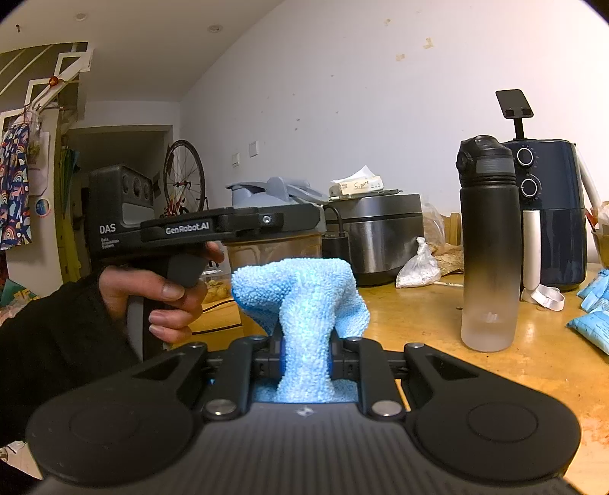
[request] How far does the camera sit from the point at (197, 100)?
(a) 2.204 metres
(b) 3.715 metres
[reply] (a) 2.204 metres
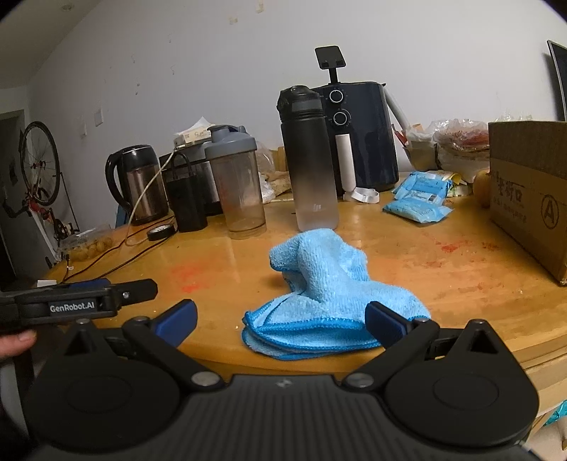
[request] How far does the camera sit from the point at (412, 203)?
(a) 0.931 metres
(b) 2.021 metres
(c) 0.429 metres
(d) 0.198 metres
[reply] (c) 0.429 metres
